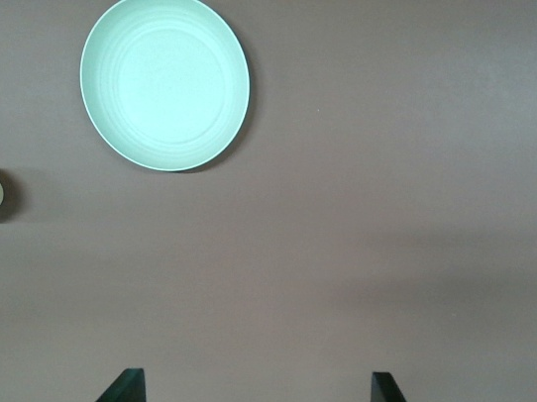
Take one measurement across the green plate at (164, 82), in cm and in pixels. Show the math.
Physical size ~ 22.8 cm
Opposite edges: (80, 86), (250, 86)
Apparent size = 250 - 80 = 170 px
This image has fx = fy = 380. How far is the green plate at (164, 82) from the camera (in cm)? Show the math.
Depth = focal length * physical size / apparent size = 380 * 22.8 / 170 = 51.0 cm
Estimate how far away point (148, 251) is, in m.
0.588
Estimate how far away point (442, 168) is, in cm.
55.6
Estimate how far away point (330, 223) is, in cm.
57.6
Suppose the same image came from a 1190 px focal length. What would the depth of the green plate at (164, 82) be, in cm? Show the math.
Depth = focal length * physical size / apparent size = 1190 * 22.8 / 170 = 159.6 cm
